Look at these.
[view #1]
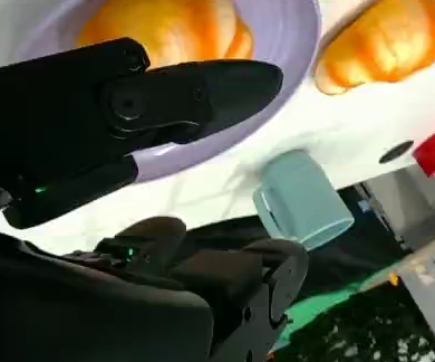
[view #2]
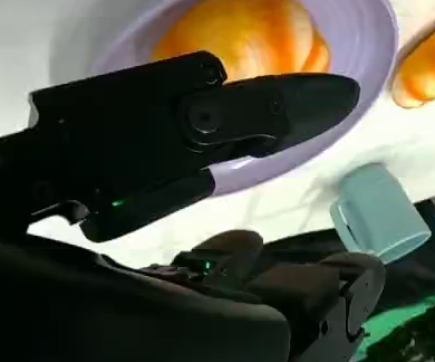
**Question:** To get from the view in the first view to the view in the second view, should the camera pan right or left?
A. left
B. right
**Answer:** A. left

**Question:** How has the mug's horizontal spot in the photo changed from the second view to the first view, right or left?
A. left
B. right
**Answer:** A. left

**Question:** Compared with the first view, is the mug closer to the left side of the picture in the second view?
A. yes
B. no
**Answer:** B. no

